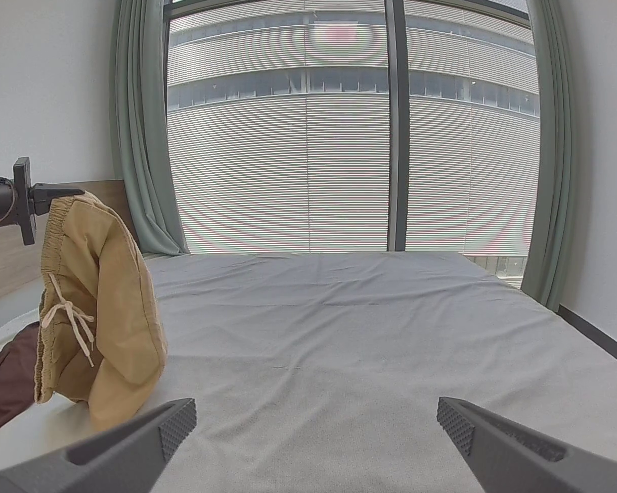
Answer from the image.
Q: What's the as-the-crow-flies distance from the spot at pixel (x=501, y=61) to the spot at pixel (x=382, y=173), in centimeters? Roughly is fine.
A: ~109 centimeters
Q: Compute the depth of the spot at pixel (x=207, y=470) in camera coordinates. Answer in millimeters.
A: 280 millimeters from the camera.
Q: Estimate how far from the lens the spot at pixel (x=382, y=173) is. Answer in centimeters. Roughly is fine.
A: 152 centimeters or so.
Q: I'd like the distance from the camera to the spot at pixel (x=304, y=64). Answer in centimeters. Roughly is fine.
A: 138 centimeters from the camera.
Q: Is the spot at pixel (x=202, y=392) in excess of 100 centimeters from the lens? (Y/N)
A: N
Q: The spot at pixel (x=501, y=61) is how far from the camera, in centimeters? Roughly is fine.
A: The spot at pixel (x=501, y=61) sits about 120 centimeters away.
